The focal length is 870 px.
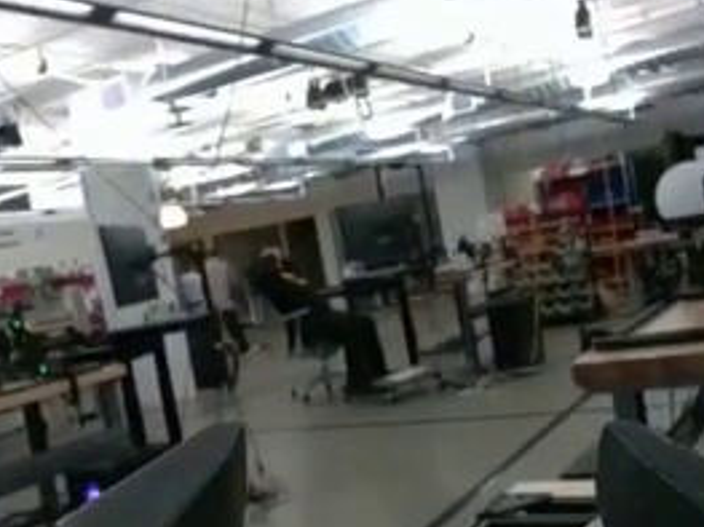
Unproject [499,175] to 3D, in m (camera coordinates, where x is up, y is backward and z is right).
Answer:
(0.533, -5.339, 0.902)

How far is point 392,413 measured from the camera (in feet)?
16.748

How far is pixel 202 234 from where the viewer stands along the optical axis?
5.292 m

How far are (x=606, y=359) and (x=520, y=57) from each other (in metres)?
3.842

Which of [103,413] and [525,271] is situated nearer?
[103,413]

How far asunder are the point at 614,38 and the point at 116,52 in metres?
2.962

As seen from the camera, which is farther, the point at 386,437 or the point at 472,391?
the point at 472,391

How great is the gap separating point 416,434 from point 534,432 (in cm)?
68.7

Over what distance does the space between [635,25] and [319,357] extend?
277.7 cm

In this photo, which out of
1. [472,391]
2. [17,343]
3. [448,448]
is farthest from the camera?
[472,391]

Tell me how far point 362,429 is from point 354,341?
0.605m

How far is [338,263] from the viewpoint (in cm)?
536.6

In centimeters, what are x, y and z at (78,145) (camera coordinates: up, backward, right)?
(68.1, -513.1, -159.3)

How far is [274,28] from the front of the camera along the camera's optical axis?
526.5 cm

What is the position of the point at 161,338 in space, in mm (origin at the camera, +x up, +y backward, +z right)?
(-379, -4324, -945)

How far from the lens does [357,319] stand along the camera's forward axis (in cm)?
535.3

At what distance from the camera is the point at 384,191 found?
538.2 cm

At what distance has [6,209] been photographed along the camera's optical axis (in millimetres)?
4719

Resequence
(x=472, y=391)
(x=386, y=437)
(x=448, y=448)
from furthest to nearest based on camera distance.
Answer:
(x=472, y=391)
(x=386, y=437)
(x=448, y=448)

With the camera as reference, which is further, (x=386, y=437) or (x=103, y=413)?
(x=386, y=437)

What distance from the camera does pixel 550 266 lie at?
16.884ft

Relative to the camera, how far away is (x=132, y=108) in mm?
5247

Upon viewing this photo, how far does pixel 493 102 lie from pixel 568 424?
212.0 centimetres
